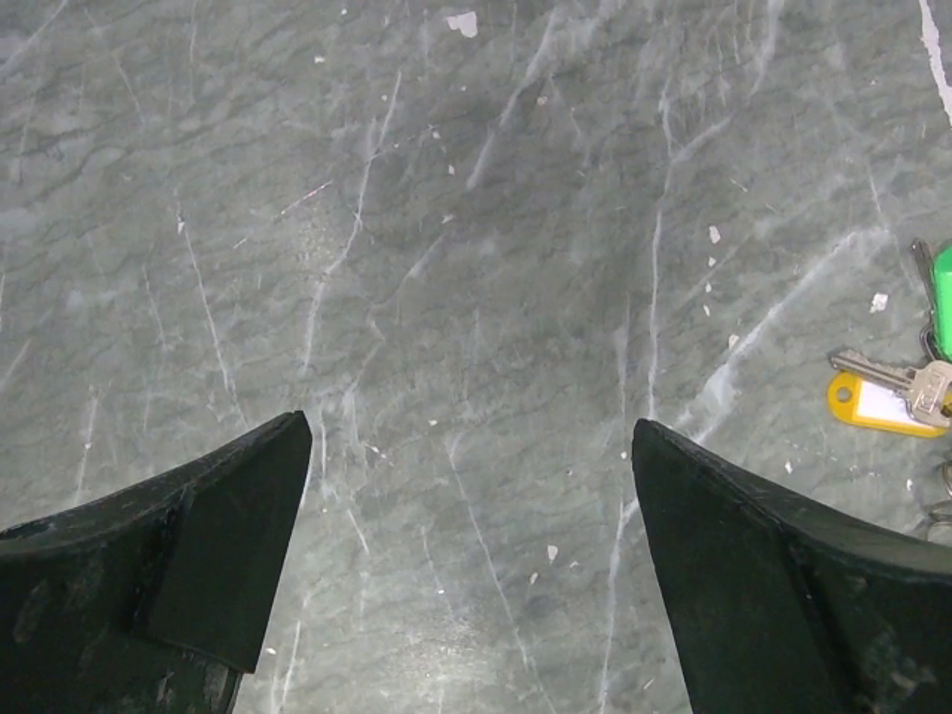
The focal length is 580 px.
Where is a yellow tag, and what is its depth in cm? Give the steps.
Location: (860, 402)
Endpoints: (827, 389), (937, 435)
Apparent size = sqrt((937 - 827)^2 + (435 - 389)^2) = 119 px
Real size: about 4.5 cm
Depth = focal length * real size / apparent size = 580 * 4.5 / 119 = 21.9 cm
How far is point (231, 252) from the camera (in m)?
0.248
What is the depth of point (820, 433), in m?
0.231
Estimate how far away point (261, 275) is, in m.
0.247
